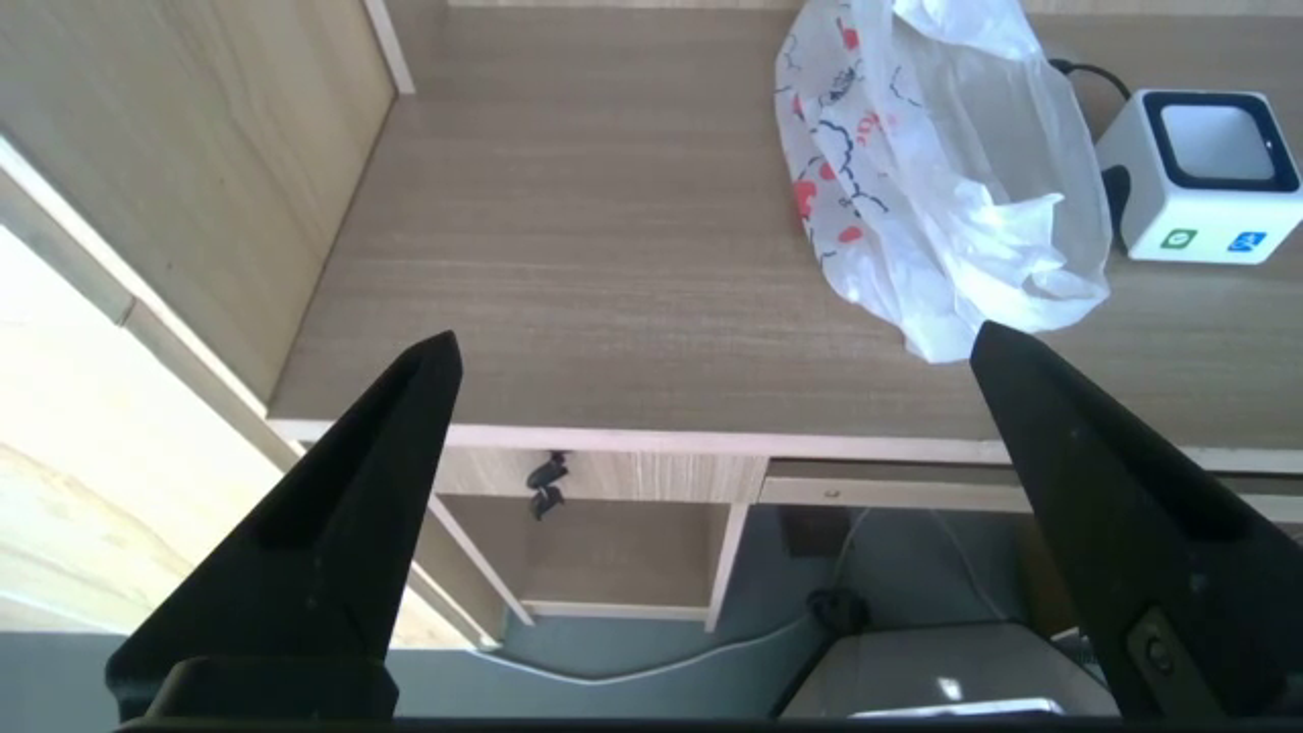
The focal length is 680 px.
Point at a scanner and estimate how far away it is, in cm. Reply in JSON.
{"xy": [1204, 174], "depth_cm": 44.1}
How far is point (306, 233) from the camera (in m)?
0.437
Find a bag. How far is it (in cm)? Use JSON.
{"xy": [937, 174], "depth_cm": 35.1}
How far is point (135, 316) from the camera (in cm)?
30.5
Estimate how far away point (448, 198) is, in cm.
49.8
